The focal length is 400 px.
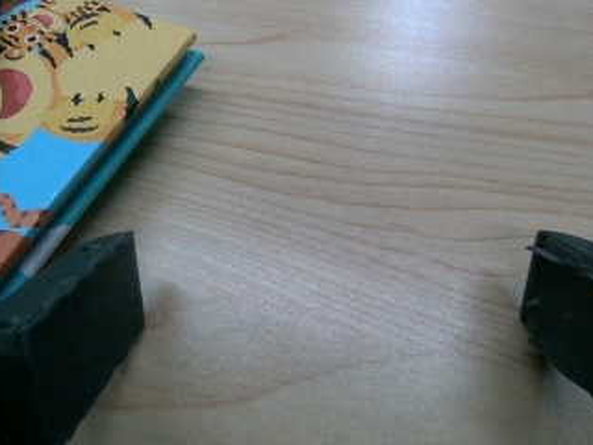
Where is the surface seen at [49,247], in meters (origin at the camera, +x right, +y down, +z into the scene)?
(-0.055, 0.006, 0.090)

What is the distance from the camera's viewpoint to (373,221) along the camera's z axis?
0.109 meters

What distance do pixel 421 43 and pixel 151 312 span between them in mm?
123

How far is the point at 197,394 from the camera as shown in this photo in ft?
0.295

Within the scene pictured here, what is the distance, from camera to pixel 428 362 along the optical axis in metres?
0.093

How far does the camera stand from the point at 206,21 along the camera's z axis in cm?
14.7

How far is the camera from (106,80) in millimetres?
104

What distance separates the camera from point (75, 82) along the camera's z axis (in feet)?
0.339

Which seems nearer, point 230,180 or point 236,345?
point 236,345

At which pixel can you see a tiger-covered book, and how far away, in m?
[45, 112], 0.099 m

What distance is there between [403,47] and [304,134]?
0.051 metres

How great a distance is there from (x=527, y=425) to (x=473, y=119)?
0.085 metres

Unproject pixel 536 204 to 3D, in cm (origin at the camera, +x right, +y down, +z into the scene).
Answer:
(6.6, -0.5, 11.1)

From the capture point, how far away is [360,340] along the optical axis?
3.74 inches

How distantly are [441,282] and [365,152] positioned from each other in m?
0.043

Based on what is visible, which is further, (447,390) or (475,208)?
(475,208)

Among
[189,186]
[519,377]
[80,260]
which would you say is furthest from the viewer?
[189,186]

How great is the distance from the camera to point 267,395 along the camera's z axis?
0.090 metres
